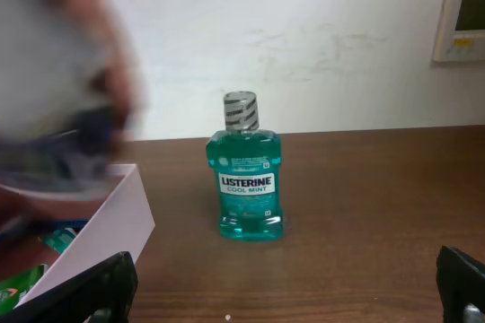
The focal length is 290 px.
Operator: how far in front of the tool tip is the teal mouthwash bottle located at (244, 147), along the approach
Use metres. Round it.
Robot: roughly 0.20 metres
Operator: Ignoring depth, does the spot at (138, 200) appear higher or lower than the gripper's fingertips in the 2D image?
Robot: higher
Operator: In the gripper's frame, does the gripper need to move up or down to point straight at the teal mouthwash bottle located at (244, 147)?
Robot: down
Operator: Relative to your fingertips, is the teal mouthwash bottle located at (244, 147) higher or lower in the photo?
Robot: higher
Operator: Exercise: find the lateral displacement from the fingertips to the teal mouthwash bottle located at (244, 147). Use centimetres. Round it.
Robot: 3 centimetres left
